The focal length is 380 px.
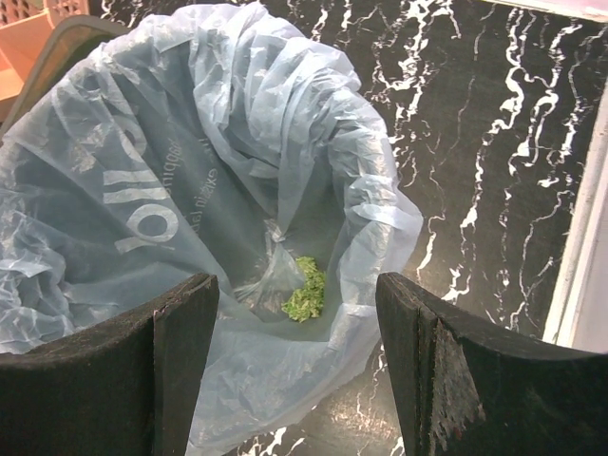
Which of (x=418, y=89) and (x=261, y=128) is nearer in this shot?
(x=261, y=128)

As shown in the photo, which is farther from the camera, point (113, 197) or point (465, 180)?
point (465, 180)

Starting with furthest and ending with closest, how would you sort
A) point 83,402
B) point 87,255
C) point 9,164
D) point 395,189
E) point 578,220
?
point 578,220 → point 87,255 → point 9,164 → point 395,189 → point 83,402

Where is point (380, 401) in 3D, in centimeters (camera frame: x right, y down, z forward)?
(8.7, 19.4, 42.6)

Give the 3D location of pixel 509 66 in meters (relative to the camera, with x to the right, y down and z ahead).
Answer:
(0.265, -0.213, 0.479)

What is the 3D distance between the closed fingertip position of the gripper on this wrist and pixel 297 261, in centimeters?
30.5

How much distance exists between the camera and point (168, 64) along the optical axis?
0.236 m

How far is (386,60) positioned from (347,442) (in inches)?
18.99

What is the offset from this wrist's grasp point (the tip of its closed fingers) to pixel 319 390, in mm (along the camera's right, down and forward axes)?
(15, 61, 33)

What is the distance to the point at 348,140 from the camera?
0.206 m

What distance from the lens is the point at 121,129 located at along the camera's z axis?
0.829 ft

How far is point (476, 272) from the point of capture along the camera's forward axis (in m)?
0.438

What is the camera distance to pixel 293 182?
0.291m

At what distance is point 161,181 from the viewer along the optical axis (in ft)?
0.987

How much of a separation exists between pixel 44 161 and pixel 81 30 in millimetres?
315

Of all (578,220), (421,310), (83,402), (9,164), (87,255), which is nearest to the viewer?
(83,402)

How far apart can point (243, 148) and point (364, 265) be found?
145 mm

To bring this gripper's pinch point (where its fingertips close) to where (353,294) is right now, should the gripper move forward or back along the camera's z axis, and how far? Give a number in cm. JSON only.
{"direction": "forward", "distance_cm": 3.8}

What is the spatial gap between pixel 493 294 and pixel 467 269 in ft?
0.129

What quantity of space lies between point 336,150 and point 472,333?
0.522 ft

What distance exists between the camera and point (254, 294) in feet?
1.483

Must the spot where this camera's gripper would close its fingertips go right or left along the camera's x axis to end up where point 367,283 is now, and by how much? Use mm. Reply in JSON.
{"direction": "right", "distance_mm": 39}

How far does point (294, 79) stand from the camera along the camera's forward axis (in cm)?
21.1

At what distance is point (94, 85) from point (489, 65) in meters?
0.467

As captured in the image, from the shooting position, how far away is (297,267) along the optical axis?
45.2 cm

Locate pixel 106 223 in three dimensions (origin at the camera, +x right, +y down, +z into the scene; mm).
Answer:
(-149, -6, 280)
